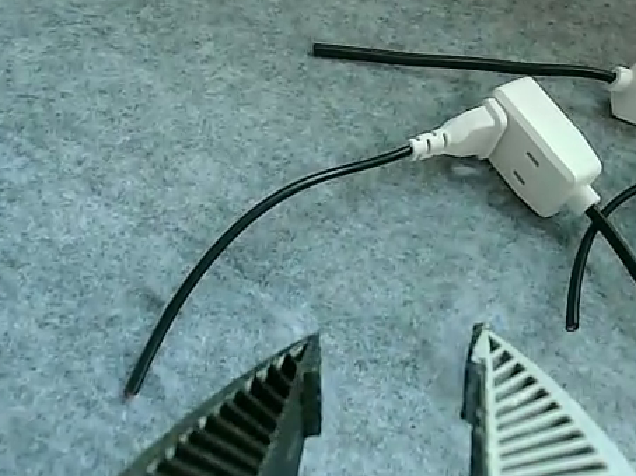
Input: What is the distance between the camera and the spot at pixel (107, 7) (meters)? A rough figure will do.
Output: Somewhere near 0.26 metres.
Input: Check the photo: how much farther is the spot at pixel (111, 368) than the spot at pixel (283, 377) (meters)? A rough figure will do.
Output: Looks like 0.07 metres.
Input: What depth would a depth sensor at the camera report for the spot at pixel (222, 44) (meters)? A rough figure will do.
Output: About 0.26 metres from the camera.
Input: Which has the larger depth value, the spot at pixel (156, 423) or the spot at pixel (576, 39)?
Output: The spot at pixel (576, 39), I'd say.
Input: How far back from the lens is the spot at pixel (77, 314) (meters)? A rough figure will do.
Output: About 0.19 metres from the camera.
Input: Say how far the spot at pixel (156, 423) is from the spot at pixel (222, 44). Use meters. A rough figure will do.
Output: Just about 0.16 metres.
